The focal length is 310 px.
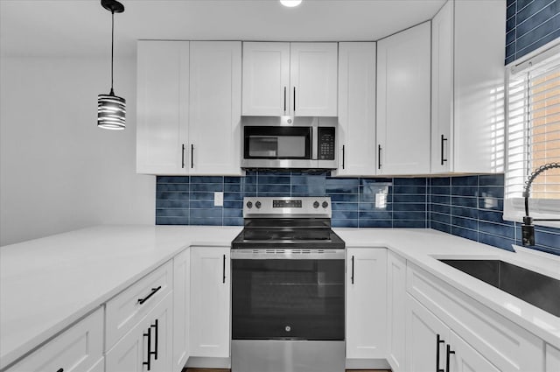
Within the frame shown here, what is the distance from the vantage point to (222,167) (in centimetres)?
233

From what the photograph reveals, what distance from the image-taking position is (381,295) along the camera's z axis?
204 cm

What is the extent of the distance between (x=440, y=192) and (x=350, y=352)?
138cm

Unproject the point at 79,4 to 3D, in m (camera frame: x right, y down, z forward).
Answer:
(-1.22, -1.10, 1.88)

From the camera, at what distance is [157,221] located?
8.77 ft

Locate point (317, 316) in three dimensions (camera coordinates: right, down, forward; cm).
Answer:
(24, 84, 200)

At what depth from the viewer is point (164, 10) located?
6.34ft

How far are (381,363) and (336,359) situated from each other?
1.19ft

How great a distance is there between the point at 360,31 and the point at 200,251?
188cm

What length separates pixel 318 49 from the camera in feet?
7.68

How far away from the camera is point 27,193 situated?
8.70 ft

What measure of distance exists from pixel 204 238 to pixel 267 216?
0.65 m

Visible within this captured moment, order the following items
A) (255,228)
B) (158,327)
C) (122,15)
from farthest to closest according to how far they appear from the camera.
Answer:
(255,228)
(122,15)
(158,327)

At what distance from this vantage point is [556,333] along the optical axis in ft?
2.55

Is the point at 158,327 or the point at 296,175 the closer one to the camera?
the point at 158,327

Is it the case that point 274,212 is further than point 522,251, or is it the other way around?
point 274,212

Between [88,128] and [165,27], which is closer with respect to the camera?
[165,27]

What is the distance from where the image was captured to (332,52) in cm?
234

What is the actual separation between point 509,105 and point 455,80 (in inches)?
13.1

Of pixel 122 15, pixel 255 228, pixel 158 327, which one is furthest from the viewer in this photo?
pixel 255 228

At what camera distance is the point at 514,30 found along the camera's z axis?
1717 mm

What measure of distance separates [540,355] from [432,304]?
24.4 inches

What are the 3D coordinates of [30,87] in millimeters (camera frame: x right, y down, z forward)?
(-2135, -845, 2652)
